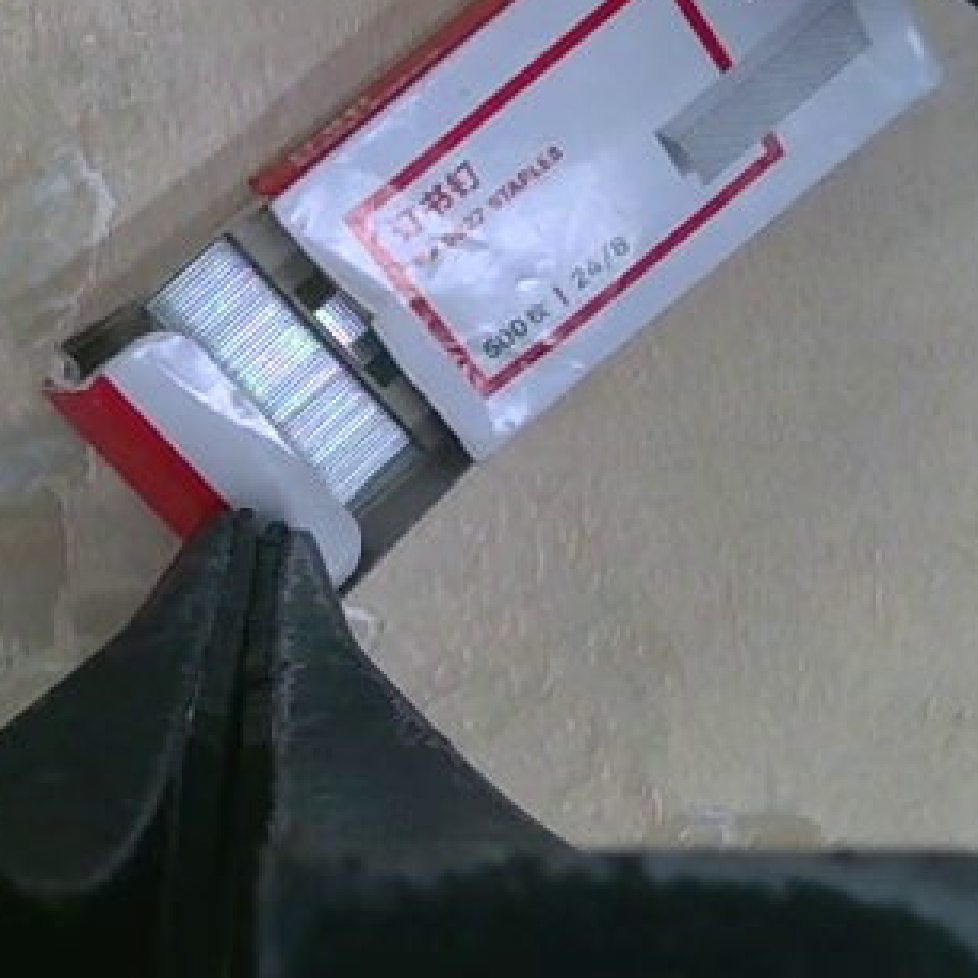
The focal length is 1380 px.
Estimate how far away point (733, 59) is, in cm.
14.6
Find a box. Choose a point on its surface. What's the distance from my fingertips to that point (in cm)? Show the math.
Where the fingertips would meet: pixel (257, 550), depth ≈ 14.8 cm
Box: pixel (653, 87), depth ≈ 14.4 cm
Forward = object depth - fingertip depth = 14.4 - 14.8 = -0.4 cm
Right of the fingertips ≈ 4.2 cm
Down from the fingertips ≈ -4.9 cm
Straight-line distance = √(forward² + right² + down²) = √((-0.4)² + 4.2² + (-4.9)²) = 6.5 cm
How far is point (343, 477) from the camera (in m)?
0.150
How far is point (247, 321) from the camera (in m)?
0.145
